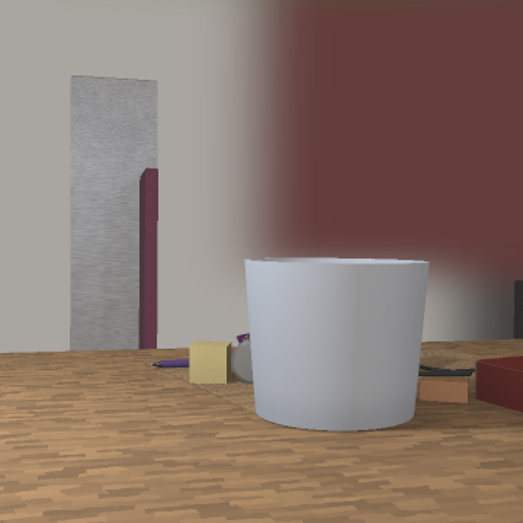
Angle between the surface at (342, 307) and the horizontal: 85°
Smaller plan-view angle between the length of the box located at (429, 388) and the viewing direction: 73°
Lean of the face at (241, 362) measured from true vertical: 0°
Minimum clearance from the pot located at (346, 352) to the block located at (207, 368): 10 centimeters
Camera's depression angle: 2°
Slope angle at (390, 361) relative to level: 85°
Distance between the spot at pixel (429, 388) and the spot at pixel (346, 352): 18 centimeters
